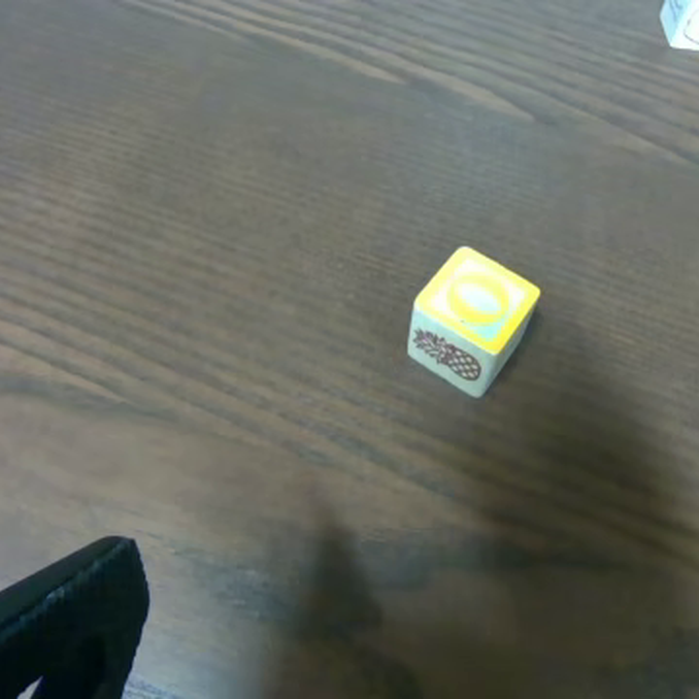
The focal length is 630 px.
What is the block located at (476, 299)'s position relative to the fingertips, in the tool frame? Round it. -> 0.02 meters to the right, 0.00 meters up and 0.11 meters forward from the fingertips.
